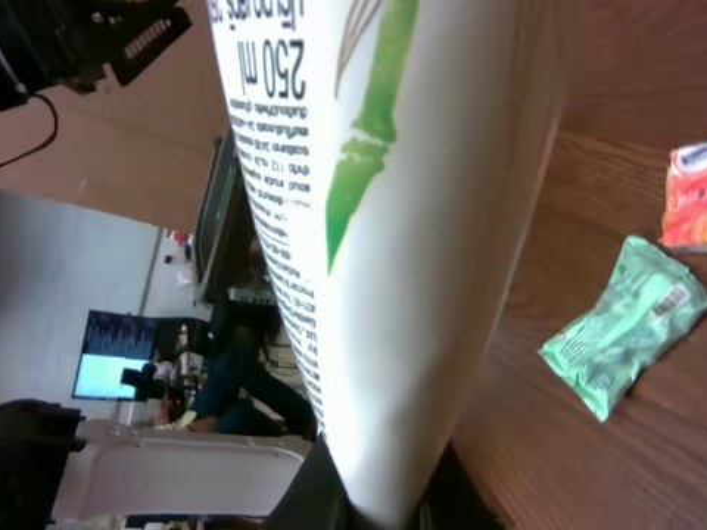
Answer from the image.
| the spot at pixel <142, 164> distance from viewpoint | 81.1 centimetres |
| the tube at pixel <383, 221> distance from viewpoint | 5.7 centimetres |
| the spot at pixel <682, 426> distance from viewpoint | 30.8 centimetres |
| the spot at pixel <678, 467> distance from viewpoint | 30.5 centimetres |
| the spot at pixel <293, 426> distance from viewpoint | 208.5 centimetres |
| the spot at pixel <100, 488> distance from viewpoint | 35.4 centimetres |
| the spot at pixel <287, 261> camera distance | 6.5 centimetres |
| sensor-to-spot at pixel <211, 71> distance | 78.3 centimetres |
